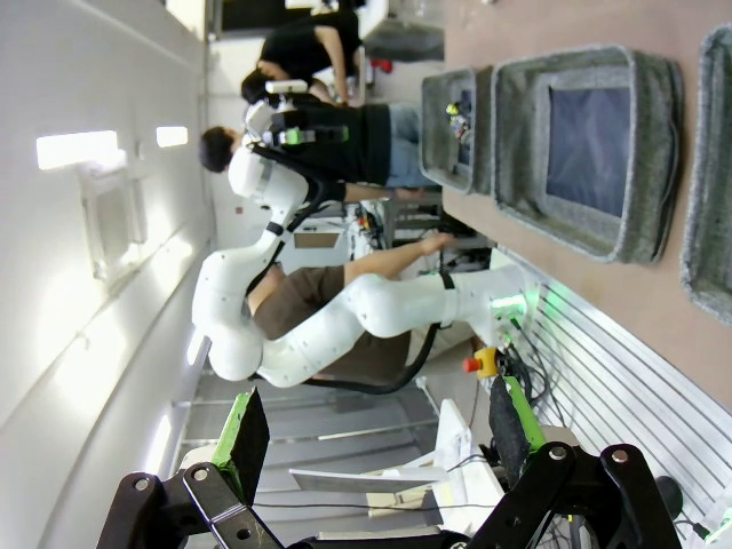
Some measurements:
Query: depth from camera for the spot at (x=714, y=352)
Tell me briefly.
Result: I'd say 0.29 m.
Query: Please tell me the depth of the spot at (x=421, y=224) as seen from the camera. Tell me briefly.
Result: That's 2.60 m.
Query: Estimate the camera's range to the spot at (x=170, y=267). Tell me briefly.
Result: 3.80 m.
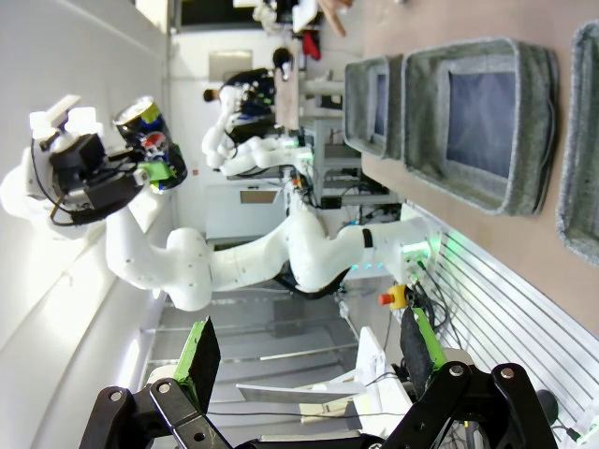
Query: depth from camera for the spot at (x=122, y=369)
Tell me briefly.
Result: I'd say 2.74 m.
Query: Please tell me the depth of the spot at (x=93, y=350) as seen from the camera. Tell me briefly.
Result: That's 2.28 m.
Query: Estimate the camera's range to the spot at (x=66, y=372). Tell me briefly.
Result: 1.83 m.
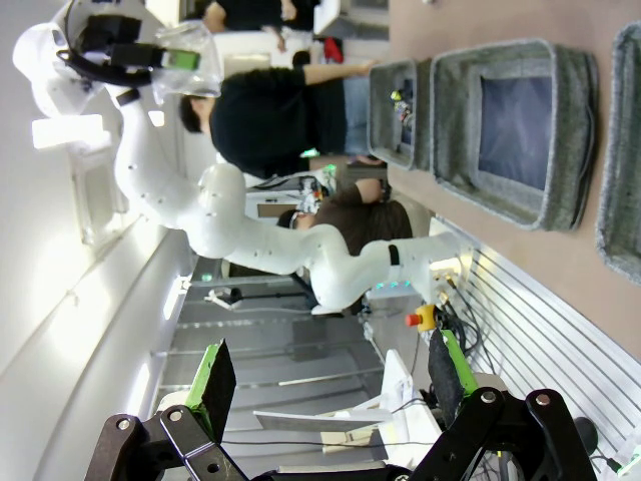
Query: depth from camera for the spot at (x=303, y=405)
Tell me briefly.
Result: I'd say 3.75 m.
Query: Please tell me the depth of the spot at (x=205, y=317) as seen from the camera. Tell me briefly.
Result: That's 4.38 m.
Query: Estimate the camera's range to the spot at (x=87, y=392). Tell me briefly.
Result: 2.06 m.
